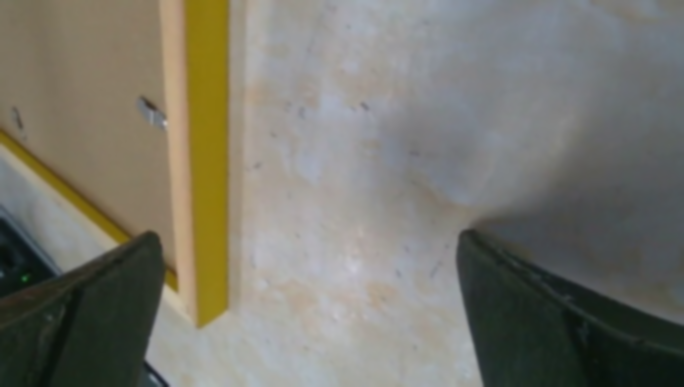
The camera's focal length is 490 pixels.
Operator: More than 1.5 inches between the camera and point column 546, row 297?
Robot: yes
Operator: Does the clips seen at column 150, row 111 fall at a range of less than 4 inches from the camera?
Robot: no
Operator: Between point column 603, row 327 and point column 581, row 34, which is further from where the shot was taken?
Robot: point column 581, row 34
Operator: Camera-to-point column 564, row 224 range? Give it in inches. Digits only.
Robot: 5.2
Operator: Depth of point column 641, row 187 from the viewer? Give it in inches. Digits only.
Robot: 4.6
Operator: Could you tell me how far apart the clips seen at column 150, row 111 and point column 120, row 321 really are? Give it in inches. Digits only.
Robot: 5.5
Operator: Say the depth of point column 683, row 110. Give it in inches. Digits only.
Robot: 4.2
